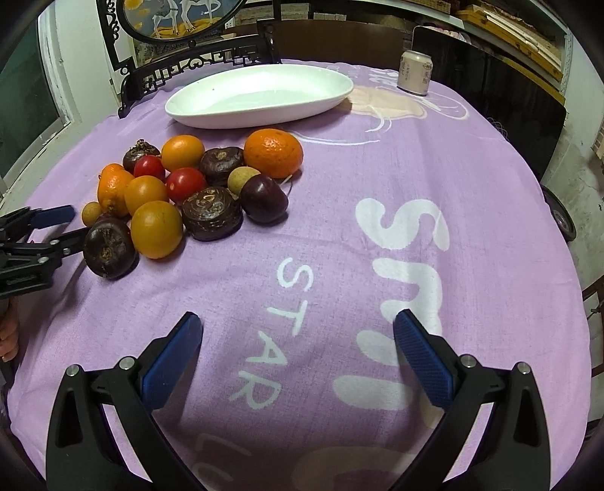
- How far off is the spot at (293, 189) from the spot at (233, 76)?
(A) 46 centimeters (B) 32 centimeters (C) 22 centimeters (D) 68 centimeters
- B
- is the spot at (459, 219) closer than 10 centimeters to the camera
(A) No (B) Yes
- A
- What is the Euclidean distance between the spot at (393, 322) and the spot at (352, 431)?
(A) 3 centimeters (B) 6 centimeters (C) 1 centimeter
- B
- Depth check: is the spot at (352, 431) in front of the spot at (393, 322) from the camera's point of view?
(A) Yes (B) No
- A
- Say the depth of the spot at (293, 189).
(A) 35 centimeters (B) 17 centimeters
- B
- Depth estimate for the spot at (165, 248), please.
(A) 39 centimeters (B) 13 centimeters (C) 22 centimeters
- B
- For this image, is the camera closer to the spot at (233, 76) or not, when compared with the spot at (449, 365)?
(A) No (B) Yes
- A
